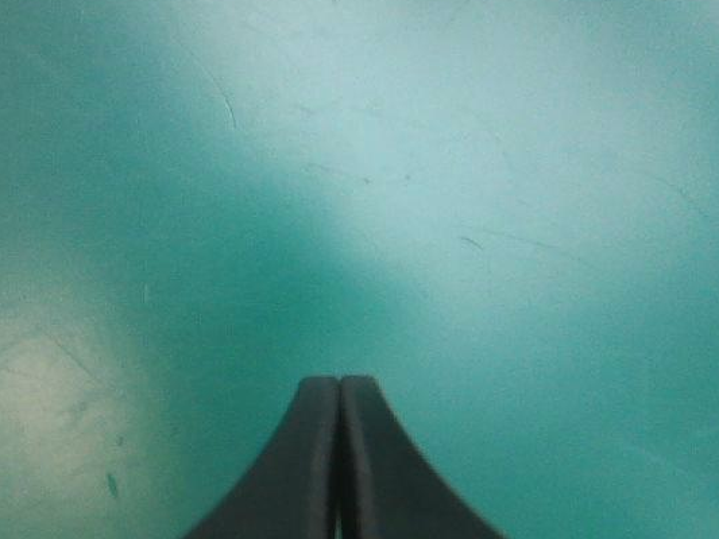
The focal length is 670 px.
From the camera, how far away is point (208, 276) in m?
0.23

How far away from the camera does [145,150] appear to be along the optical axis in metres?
0.22

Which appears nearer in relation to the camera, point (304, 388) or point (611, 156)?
point (304, 388)

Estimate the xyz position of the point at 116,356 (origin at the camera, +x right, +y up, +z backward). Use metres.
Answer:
(-0.084, -0.030, -0.229)

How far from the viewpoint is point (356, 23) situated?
0.22m

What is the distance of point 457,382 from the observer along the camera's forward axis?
240 millimetres

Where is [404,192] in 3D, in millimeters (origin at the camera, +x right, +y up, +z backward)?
(15, 27, -230)

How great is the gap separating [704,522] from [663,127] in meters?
0.14

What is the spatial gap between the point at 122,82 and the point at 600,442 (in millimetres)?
209

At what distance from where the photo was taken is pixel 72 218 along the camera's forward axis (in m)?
0.22

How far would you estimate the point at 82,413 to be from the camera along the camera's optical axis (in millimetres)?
230

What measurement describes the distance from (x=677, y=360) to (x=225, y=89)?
185mm

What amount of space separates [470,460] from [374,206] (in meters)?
0.10

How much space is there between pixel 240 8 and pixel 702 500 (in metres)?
0.24

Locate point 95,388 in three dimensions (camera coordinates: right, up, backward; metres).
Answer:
(-0.091, -0.041, -0.230)

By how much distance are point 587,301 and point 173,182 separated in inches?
5.91

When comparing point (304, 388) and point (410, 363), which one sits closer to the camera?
point (304, 388)

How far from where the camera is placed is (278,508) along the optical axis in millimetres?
76

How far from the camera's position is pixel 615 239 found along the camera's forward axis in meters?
0.24

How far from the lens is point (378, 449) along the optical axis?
0.297 ft
